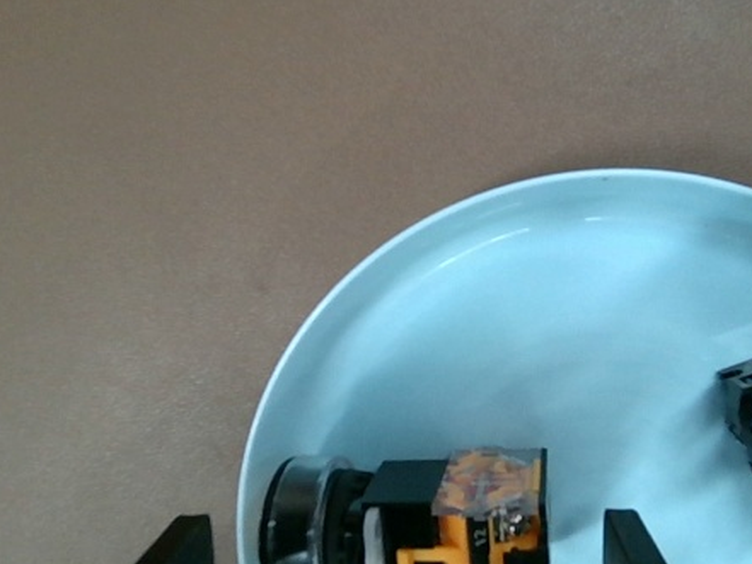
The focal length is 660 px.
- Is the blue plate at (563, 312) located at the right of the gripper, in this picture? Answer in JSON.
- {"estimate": true}
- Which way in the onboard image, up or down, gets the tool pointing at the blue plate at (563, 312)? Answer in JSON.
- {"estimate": "up"}
